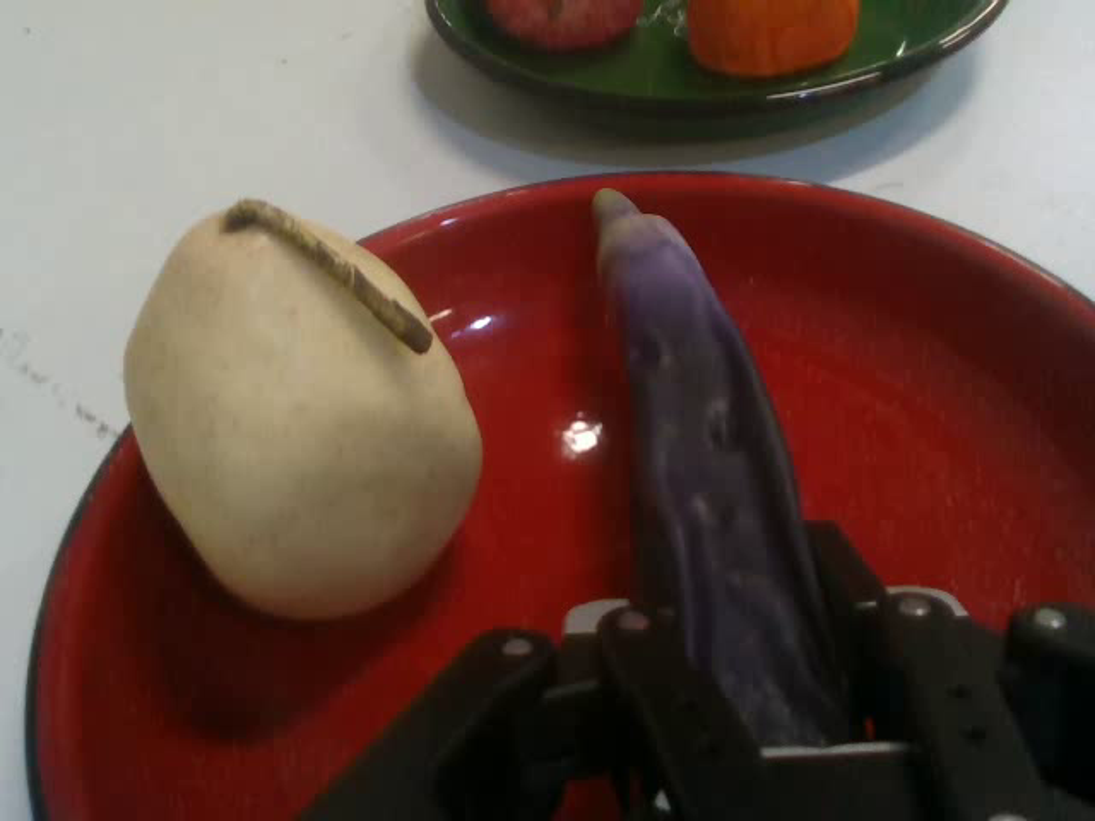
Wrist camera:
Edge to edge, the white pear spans 8 centimeters.
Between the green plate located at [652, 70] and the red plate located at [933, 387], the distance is 19 centimeters.
